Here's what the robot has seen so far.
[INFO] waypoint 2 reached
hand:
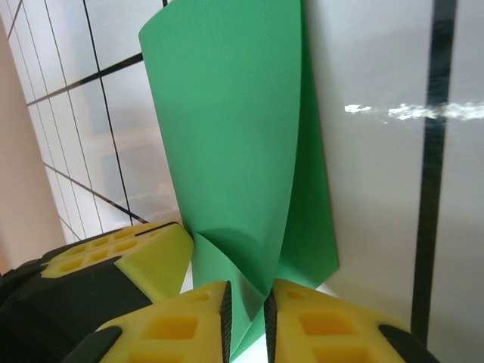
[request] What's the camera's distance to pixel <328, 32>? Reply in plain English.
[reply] In camera coordinates, pixel <328, 32> has a depth of 0.072 metres.
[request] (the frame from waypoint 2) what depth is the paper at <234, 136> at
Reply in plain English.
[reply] The distance between the camera and the paper at <234, 136> comes out to 0.103 metres.
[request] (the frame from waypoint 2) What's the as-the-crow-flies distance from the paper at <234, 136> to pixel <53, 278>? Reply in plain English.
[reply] The vector from the paper at <234, 136> to pixel <53, 278> has a length of 0.093 metres.
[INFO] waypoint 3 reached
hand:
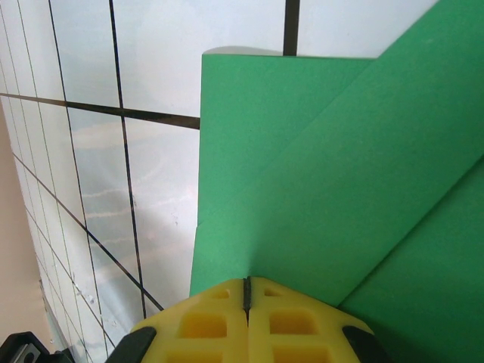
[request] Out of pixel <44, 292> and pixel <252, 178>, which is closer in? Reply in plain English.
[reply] Of pixel <252, 178> and pixel <44, 292>, the one nearer the lens is pixel <252, 178>.
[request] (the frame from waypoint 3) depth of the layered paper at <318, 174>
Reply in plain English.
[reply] The layered paper at <318, 174> has a depth from the camera of 0.067 metres.
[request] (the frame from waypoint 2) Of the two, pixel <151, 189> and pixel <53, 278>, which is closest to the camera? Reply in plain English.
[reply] Comparing how far pixel <151, 189> and pixel <53, 278> are from the camera, the nearer is pixel <53, 278>.
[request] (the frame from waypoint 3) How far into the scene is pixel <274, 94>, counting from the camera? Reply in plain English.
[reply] Relative to the camera, pixel <274, 94> sits at a depth of 0.072 metres.
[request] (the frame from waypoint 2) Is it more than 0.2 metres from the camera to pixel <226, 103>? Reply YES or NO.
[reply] NO.
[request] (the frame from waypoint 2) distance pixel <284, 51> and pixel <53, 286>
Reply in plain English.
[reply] The distance from pixel <284, 51> to pixel <53, 286> is 0.116 metres.
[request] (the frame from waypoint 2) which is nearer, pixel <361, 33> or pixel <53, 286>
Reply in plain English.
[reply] The nearer to the camera, of pixel <361, 33> and pixel <53, 286>, is pixel <361, 33>.
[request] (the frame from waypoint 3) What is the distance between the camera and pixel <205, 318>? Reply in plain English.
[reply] Pixel <205, 318> sits 0.071 metres from the camera.
